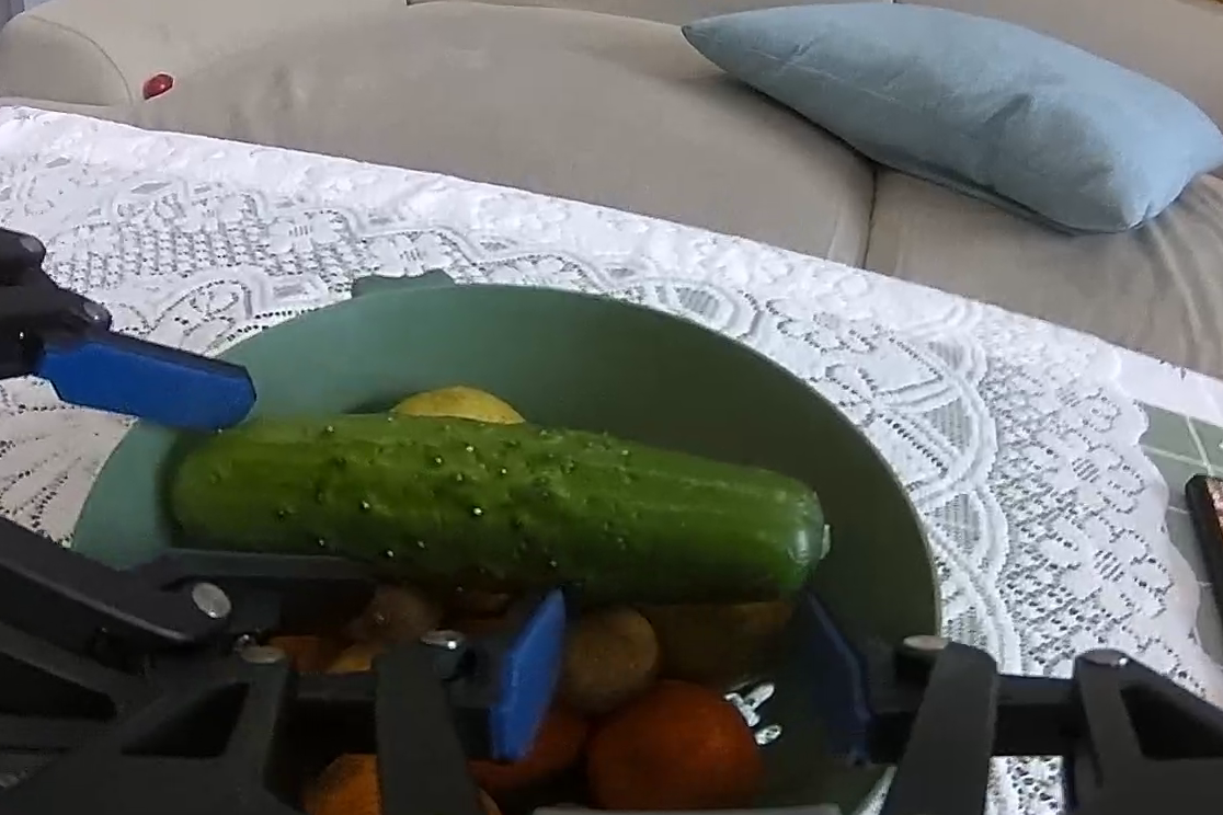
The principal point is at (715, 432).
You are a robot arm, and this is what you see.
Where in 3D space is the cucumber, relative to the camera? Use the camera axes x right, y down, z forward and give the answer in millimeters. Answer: (-53, 19, 167)
